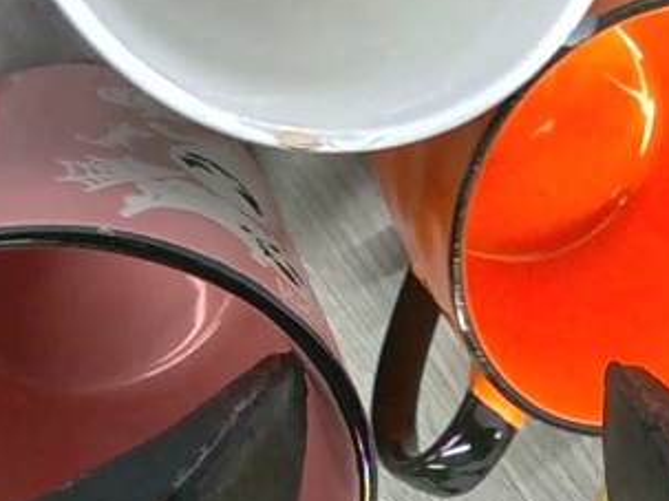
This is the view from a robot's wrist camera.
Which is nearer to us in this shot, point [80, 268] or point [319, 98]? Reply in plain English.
Point [319, 98], it seems.

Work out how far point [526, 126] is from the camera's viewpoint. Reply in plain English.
Approximately 24.3 centimetres.

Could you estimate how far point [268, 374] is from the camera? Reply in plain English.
Close to 13.8 centimetres.

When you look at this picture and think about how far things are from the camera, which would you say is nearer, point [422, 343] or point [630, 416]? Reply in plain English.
The closer one is point [630, 416].

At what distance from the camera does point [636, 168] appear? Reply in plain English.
About 25.0 centimetres.

